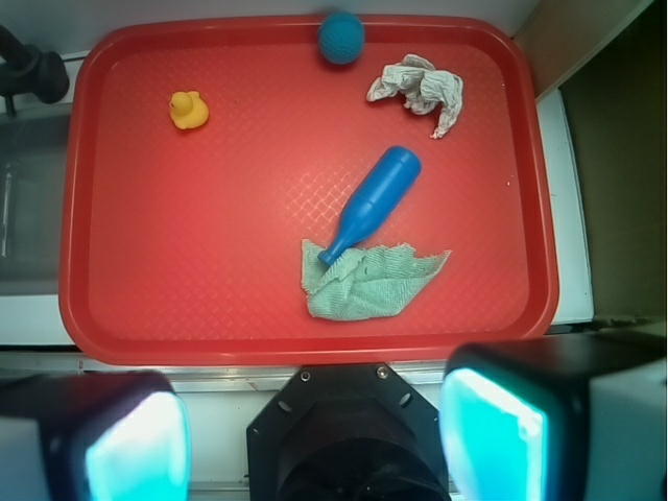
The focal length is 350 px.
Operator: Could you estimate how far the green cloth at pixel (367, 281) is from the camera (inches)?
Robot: About 10.3 inches
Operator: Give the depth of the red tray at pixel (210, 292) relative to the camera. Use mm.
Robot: About 282 millimetres
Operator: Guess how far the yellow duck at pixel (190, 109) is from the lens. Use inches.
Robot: About 11.1 inches
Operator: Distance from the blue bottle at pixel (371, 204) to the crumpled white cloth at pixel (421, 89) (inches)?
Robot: About 4.0 inches
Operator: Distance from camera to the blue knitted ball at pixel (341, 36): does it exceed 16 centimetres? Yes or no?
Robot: Yes
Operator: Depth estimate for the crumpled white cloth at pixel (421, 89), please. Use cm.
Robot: About 26.6 centimetres
